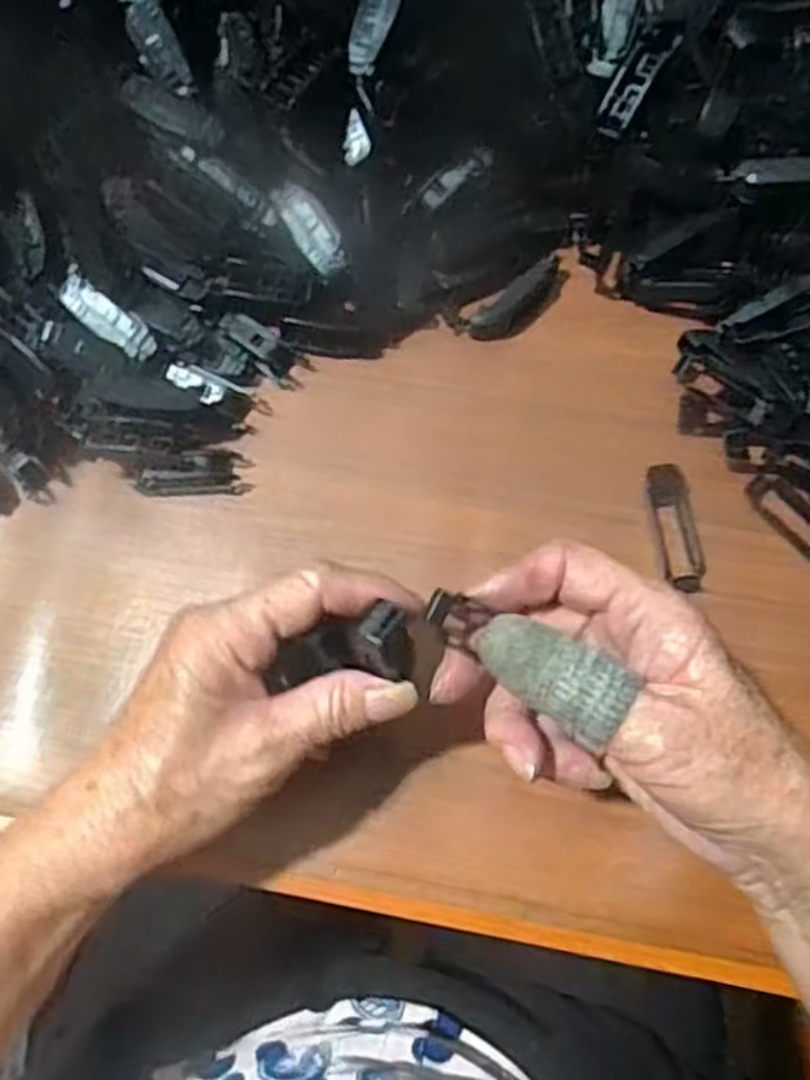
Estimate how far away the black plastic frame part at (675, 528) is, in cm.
37.8
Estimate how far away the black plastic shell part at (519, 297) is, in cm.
41.2
